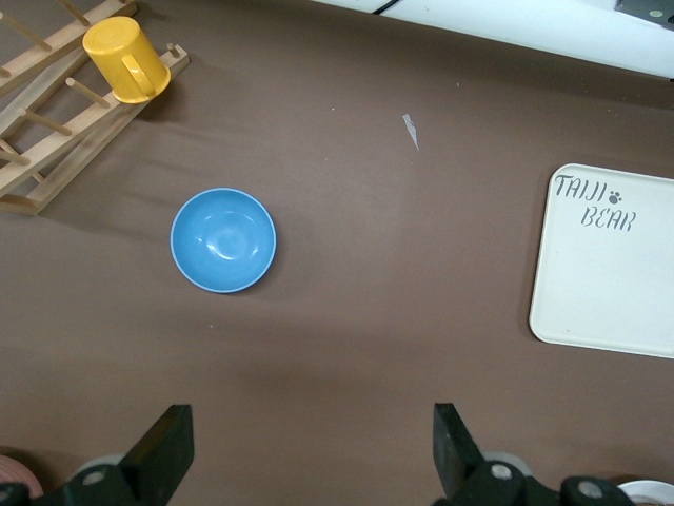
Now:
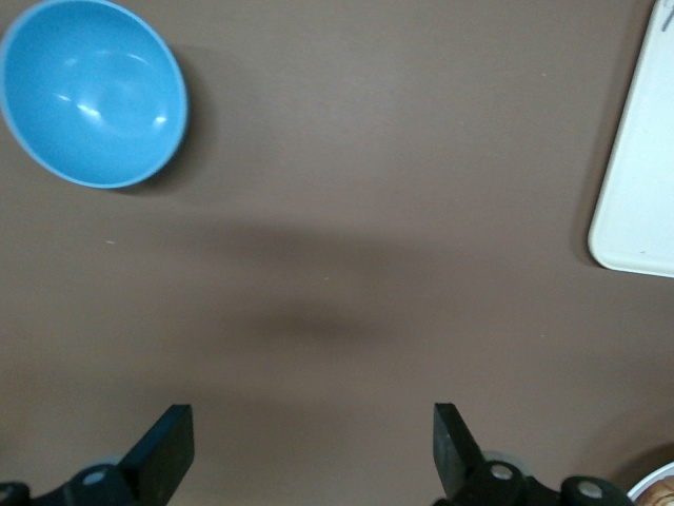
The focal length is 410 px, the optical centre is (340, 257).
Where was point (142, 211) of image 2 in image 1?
[235, 306]
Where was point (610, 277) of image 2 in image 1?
[547, 348]
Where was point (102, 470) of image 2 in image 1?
on the gripper
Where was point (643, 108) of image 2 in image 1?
[553, 238]
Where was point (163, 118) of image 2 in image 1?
[256, 249]
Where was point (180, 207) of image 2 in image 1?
[260, 303]
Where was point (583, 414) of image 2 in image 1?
[544, 452]
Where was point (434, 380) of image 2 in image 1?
[431, 425]
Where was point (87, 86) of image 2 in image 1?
[213, 232]
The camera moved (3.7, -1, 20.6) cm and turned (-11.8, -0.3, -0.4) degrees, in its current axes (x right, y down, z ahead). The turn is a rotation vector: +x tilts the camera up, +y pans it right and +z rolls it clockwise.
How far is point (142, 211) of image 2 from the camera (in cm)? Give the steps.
Match in image 1: (235, 306)
Lens distortion: small
Without the rotation = (235, 306) rotated by (11.8, 0.3, 0.4) degrees = (238, 221)
Disparity in x = 238 - 142 = 96 px
Pixels from centre = 238 - 340 = -102 px
Depth = (focal length × move right - pixels from centre × move ahead) / disparity = (410 × 3.7 - (-102) × 20.6) / 96 = (1517 - (-2101.2)) / 96 = 3618.2 / 96 = 37.7 cm
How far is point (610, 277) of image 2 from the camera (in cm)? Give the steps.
Match in image 1: (547, 348)
Lens distortion: small
Without the rotation = (547, 348) rotated by (11.8, 0.3, 0.4) degrees = (544, 264)
Disparity in x = 544 - 610 = -66 px
Pixels from centre = 544 - 340 = 204 px
Depth = (focal length × move right - pixels from centre × move ahead) / disparity = (410 × 3.7 - 204 × 20.6) / (-66) = (1517 - 4202.4) / (-66) = -2685.4 / (-66) = 40.7 cm
